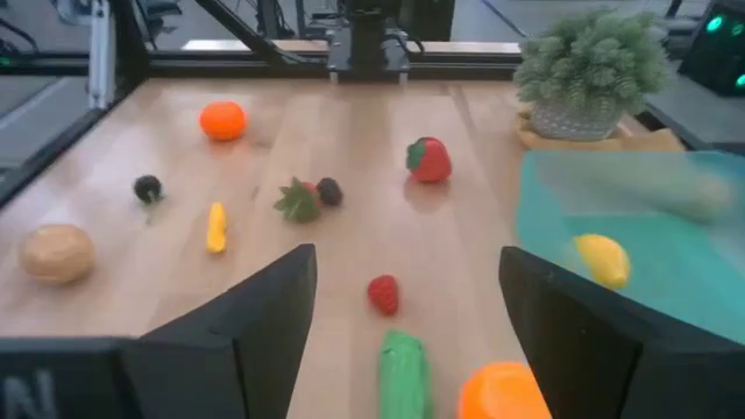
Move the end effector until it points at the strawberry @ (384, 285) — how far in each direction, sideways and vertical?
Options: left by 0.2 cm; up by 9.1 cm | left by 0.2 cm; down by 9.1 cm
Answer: left by 0.2 cm; down by 9.1 cm
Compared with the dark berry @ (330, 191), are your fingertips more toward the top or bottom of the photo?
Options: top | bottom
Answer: bottom
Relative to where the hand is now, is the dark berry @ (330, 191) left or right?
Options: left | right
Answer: left
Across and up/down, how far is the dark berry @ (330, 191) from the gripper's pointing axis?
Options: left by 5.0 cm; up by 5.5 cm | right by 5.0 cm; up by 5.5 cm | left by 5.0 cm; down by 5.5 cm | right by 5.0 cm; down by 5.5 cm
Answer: left by 5.0 cm; down by 5.5 cm
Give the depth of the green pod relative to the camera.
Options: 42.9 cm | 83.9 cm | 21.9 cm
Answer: 21.9 cm
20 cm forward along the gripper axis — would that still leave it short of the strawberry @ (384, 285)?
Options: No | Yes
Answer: No
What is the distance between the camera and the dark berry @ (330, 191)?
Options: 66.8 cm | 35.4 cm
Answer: 35.4 cm
